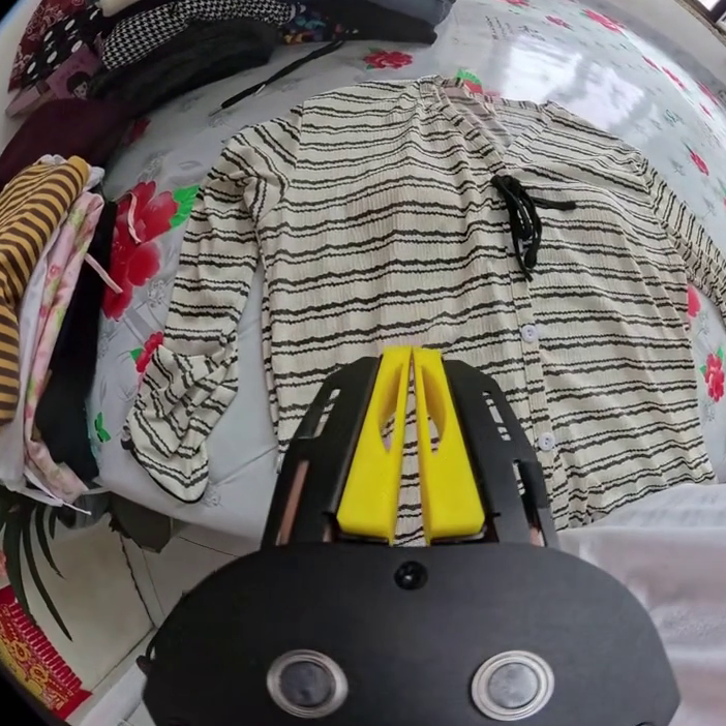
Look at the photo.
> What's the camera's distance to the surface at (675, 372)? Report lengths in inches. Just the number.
9.3
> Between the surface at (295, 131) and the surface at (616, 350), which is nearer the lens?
surface at (616, 350)
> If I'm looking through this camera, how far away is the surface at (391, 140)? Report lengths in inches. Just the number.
11.7
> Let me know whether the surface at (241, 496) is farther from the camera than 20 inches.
no
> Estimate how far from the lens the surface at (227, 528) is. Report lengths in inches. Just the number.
10.9
